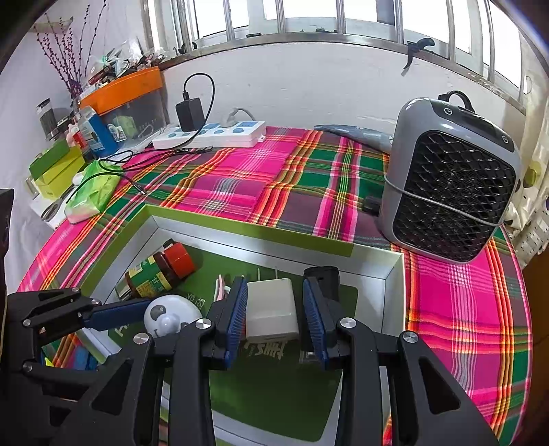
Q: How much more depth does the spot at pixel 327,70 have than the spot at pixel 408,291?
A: around 0.234 metres
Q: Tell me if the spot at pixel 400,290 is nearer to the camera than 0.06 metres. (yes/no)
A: no
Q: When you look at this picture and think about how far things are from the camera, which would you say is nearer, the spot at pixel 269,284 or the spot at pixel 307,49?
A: the spot at pixel 269,284
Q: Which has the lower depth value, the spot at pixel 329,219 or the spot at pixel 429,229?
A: the spot at pixel 429,229
